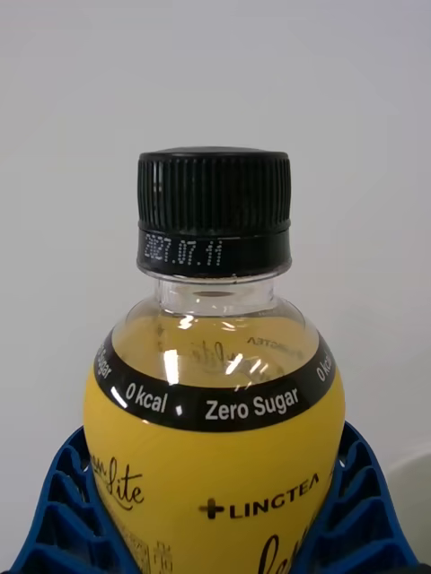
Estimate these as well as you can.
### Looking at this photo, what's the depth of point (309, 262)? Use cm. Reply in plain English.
I'd estimate 28.4 cm.

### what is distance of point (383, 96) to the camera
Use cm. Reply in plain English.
I'd say 25.1 cm.

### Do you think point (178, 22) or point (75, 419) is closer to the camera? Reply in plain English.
Point (178, 22) is closest.

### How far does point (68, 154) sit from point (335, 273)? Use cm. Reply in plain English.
Roughly 25.7 cm.

